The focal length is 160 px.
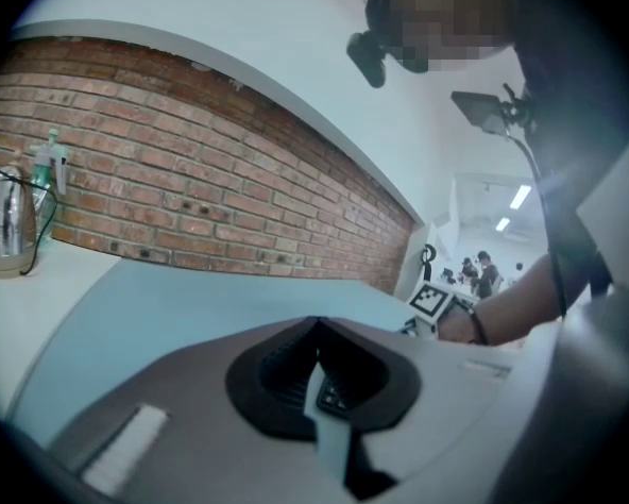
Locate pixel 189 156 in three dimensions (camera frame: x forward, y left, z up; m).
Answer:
(0.367, 0.383, 0.284)

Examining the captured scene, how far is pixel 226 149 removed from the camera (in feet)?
1.401

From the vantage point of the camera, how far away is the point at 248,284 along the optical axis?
53.6 centimetres

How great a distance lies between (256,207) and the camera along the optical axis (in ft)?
1.810

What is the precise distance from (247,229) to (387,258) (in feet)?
3.827

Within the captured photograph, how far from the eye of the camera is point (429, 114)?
99.4cm

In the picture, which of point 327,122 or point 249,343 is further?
point 327,122

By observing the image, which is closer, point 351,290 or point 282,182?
point 282,182

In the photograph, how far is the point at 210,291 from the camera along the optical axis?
41.1 centimetres

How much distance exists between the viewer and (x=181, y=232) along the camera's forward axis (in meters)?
0.420

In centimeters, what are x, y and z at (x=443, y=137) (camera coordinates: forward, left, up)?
(132.1, -153.3, 131.2)

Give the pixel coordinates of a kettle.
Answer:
(4, 224)

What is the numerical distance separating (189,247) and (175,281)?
0.414 ft

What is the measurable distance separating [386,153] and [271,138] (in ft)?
1.934

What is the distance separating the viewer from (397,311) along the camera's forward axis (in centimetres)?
70.0

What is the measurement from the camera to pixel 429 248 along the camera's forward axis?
4.318ft

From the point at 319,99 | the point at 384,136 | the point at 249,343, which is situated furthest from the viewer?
the point at 384,136

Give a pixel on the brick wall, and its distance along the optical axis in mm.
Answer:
(207,198), 442 mm

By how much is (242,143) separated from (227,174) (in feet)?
0.405
